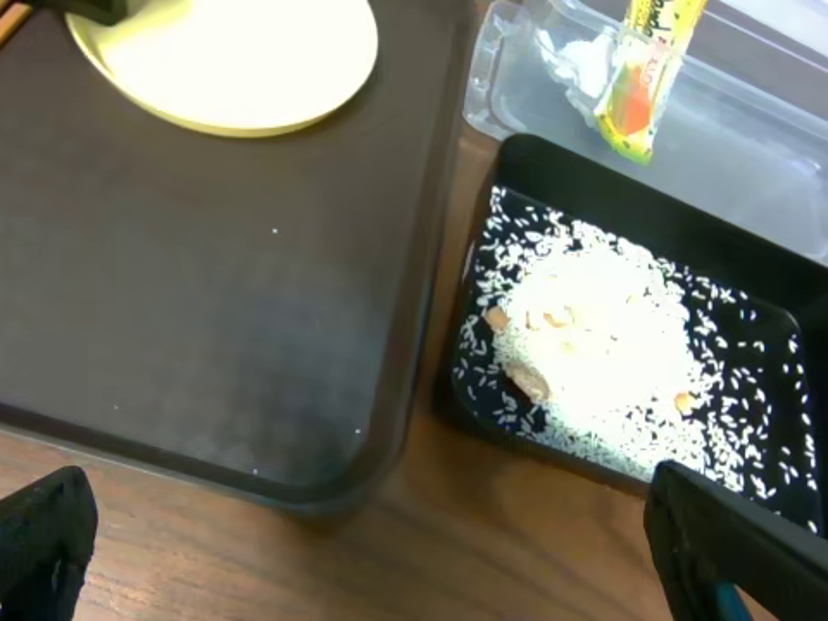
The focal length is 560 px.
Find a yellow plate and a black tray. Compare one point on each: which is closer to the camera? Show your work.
Yellow plate: pixel (238, 68), depth ~ 34.3 cm
Black tray: pixel (131, 283), depth ~ 27.6 cm
Comparison: 27.6 < 34.3
Closer to the camera: black tray
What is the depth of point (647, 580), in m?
0.29
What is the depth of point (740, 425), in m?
0.34
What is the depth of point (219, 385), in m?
0.27
